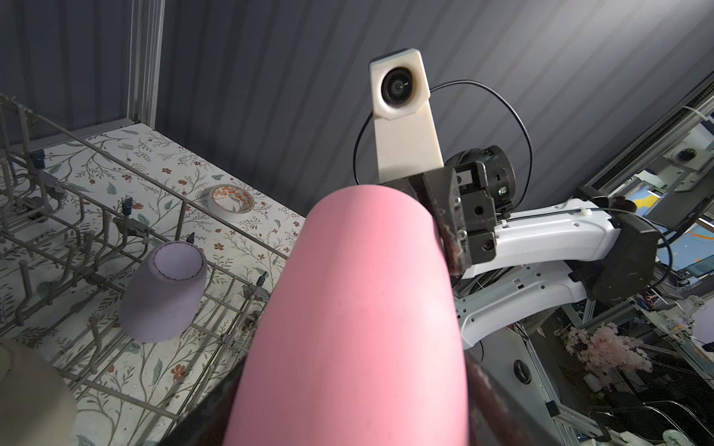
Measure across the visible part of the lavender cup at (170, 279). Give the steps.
Physical size: about 12.0 cm
Opposite edges: (141, 341), (188, 243)
Size in pixels = sqrt((188 - 141)^2 + (341 - 243)^2) = 109 px
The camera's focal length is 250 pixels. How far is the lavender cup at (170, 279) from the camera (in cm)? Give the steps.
Depth = focal length * physical size / size in pixels = 250 * 12.0 / 109 = 27.5 cm
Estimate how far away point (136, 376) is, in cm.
29.9
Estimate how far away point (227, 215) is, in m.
0.52
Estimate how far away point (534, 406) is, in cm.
63.3
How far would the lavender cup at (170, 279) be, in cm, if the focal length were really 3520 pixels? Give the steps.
Depth = focal length * physical size / size in pixels = 3520 * 12.0 / 109 = 387.5 cm
